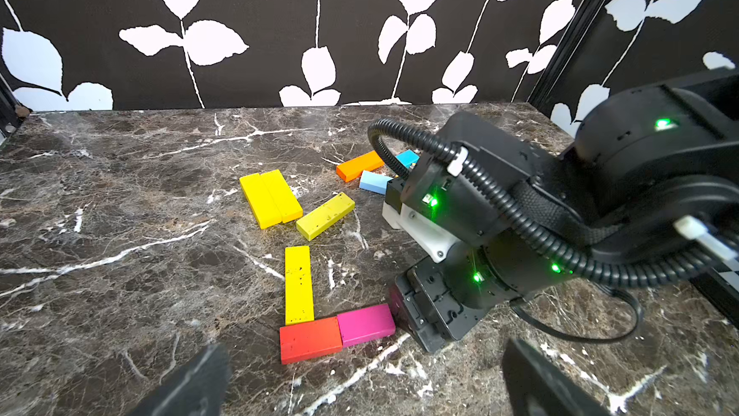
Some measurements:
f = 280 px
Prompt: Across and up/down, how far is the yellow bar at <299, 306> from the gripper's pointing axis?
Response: 66 millimetres left; 152 millimetres down

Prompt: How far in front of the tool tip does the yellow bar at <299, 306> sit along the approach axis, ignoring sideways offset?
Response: ~158 millimetres

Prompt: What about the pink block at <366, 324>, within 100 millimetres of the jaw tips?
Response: no

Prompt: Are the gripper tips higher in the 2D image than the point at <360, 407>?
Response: yes

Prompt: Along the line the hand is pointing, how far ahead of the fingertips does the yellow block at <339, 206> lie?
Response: ~302 millimetres

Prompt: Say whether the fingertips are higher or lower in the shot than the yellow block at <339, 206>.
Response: lower

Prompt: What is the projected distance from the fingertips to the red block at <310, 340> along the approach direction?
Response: ~128 millimetres

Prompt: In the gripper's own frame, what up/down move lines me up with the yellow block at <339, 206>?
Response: 117 millimetres down

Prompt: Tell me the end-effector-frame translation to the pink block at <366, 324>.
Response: 6 millimetres right; 167 millimetres down; 149 millimetres forward

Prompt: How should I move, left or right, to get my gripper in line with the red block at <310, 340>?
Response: left

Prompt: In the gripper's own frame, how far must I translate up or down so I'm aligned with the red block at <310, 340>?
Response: 163 millimetres down

